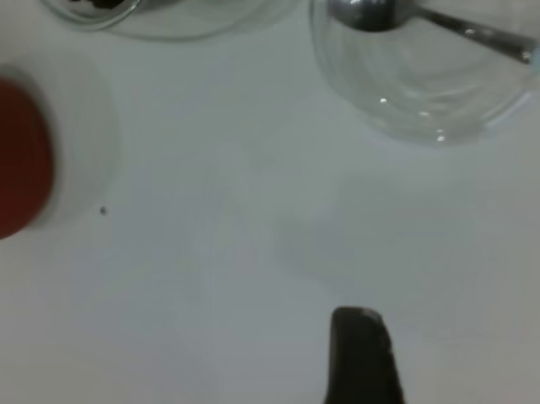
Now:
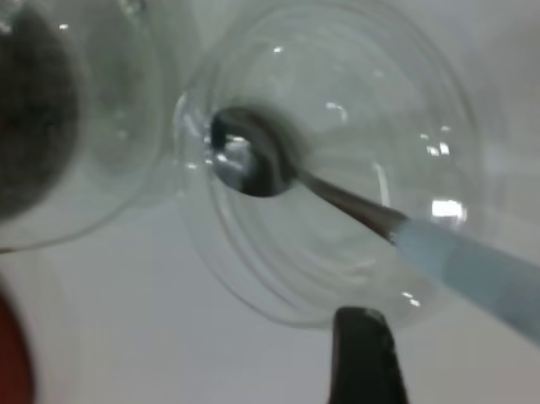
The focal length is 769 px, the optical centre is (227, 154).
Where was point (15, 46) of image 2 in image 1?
out of view
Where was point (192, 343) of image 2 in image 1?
[252, 154]
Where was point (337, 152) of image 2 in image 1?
[450, 3]
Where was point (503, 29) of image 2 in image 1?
out of view
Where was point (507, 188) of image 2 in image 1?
out of view
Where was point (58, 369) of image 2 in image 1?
[88, 173]
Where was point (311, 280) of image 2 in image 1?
[393, 106]
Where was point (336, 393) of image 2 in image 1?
on the gripper
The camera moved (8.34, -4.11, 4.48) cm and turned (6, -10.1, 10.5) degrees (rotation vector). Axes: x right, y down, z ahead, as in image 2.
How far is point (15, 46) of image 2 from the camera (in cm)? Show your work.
Match in image 1: out of view, so can't triangulate
Depth ~ 21.8 cm
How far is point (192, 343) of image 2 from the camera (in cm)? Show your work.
Match in image 1: (252, 154)
Lens distortion: small
Corrected for the turn = (252, 154) rotated by (-6, 10.1, -10.5) degrees = (397, 218)
Disparity in x = 397 - 192 = 205 px
Pixels from centre = 397 - 227 = 170 px
Depth = (focal length * move right - pixels from centre * move ahead) / disparity = (769 * 8.34 - 170 * 4.48) / 205 = (6413.46 - 761.6) / 205 = 5651.86 / 205 = 27.6 cm
